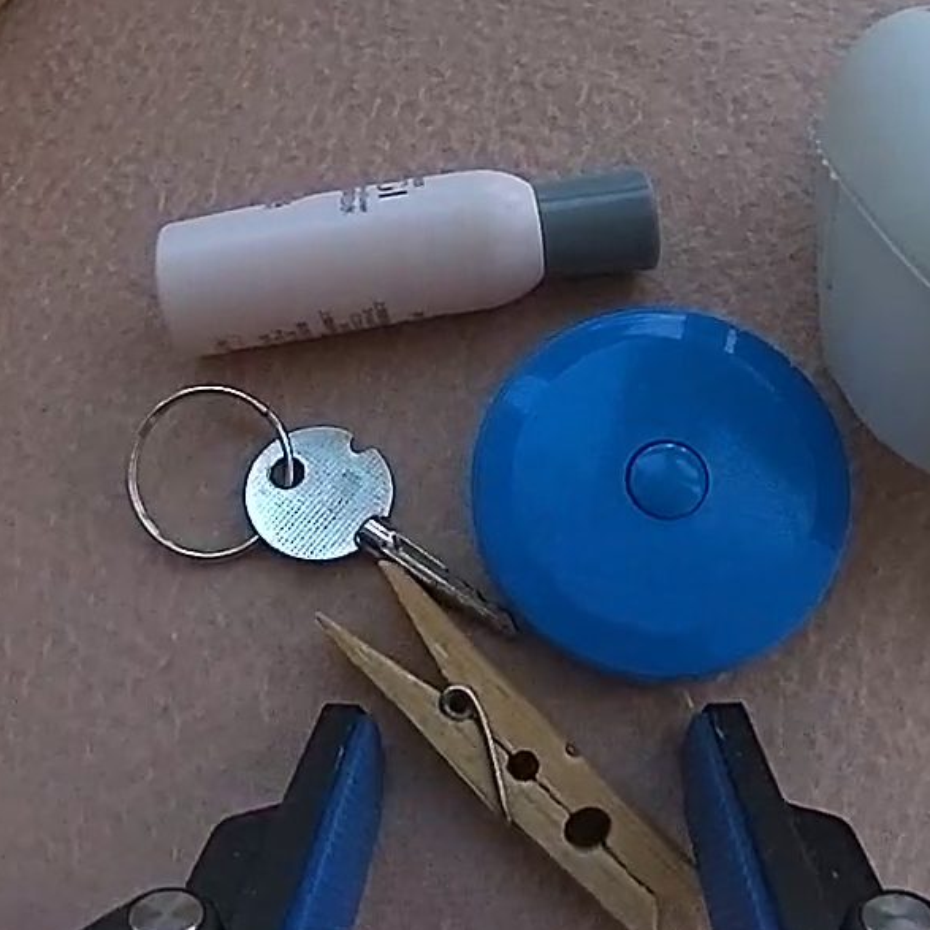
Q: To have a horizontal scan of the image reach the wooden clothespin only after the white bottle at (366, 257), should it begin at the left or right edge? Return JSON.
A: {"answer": "left"}
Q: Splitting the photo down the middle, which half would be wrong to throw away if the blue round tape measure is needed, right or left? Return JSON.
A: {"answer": "right"}
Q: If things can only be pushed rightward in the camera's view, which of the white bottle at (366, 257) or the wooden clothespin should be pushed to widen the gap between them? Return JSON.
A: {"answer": "the wooden clothespin"}
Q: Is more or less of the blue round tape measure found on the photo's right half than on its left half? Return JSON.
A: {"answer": "more"}
